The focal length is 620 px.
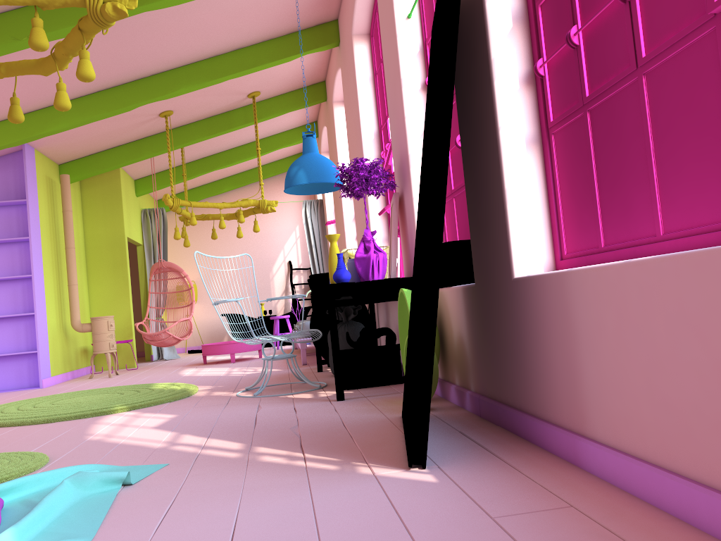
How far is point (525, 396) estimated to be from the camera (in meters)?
2.72

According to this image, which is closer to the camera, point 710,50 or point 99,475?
point 710,50

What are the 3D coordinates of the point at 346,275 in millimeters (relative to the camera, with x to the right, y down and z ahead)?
(-103, -19, 4476)

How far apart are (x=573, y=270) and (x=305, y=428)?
1845mm

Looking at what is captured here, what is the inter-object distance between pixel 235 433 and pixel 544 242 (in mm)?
1972

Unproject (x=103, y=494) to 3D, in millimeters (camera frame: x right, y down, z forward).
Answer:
(-1014, 853, 2461)

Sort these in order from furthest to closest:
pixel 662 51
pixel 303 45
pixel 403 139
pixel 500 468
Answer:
pixel 303 45 > pixel 403 139 > pixel 500 468 > pixel 662 51

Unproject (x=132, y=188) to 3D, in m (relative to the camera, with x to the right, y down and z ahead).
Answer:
(-3.96, -1.55, 10.83)

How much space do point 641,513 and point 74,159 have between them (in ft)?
29.9

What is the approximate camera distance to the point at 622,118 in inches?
86.2

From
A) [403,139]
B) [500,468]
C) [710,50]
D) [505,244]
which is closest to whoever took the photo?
[710,50]

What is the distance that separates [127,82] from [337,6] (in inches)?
101

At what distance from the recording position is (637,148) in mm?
2117

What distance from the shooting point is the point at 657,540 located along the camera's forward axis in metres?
1.54

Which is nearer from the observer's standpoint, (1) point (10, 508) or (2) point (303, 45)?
(1) point (10, 508)

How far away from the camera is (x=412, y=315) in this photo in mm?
3288

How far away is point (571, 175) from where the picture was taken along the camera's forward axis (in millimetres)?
2593

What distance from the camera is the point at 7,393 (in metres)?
7.45

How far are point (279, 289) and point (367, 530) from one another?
11.9 metres

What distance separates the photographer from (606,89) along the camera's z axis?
2259mm

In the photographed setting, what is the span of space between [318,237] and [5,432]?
25.6 ft

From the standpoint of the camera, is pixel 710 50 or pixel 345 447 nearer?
pixel 710 50

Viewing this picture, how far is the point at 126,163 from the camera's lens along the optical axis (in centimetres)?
913
